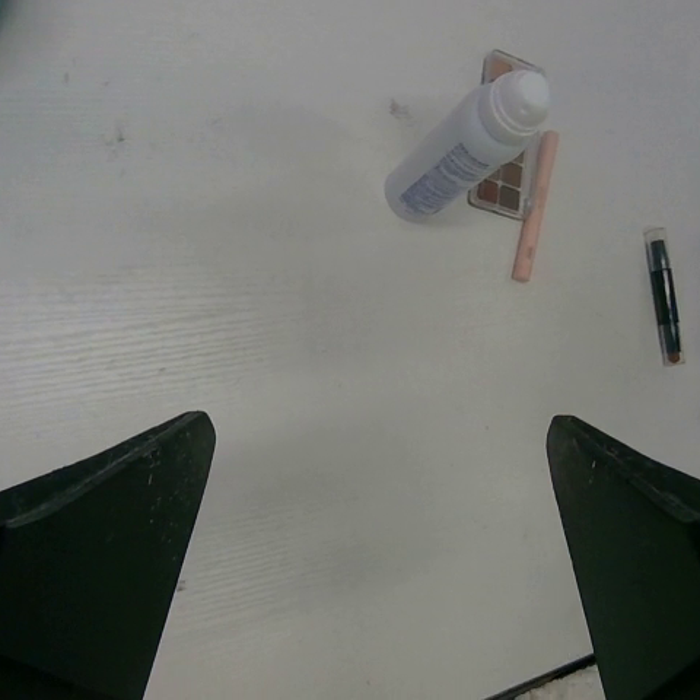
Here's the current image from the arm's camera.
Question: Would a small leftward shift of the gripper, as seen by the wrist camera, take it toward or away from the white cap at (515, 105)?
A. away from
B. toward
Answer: A. away from

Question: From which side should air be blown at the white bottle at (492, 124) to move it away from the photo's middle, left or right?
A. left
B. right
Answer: A. left

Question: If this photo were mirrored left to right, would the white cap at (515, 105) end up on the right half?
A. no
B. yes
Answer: A. no

